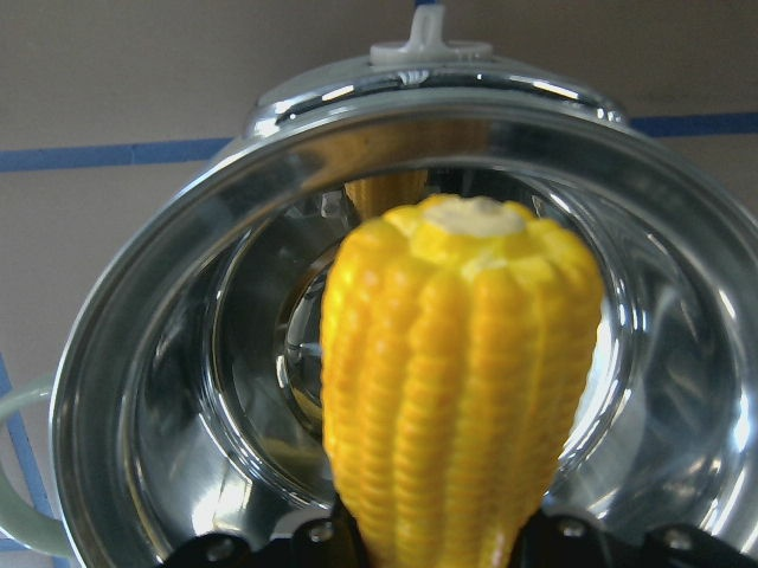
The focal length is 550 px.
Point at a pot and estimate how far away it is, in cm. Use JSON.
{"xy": [219, 302], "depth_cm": 23.1}
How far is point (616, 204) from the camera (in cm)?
15.5
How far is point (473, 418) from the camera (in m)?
0.102
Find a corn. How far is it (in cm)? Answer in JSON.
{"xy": [462, 308], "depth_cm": 9.6}
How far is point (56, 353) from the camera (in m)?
0.303
